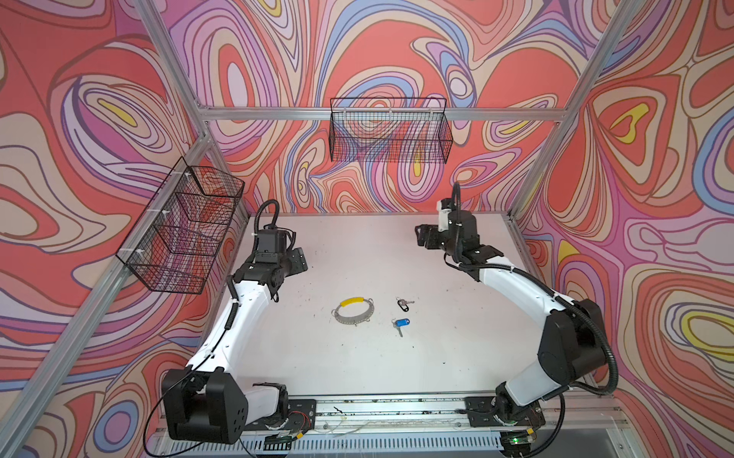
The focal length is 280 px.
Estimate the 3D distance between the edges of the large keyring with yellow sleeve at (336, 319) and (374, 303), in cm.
13.6
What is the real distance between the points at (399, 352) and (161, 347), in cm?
66.4
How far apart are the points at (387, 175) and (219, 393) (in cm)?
94.2
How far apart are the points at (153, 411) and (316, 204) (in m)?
0.95
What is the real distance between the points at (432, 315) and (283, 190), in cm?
77.9
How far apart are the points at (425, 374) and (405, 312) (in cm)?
20.1
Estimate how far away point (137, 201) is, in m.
0.68
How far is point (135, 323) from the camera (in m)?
0.67
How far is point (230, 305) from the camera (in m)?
0.50
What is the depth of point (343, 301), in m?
0.97
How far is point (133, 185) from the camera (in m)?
0.68
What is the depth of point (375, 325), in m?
0.91
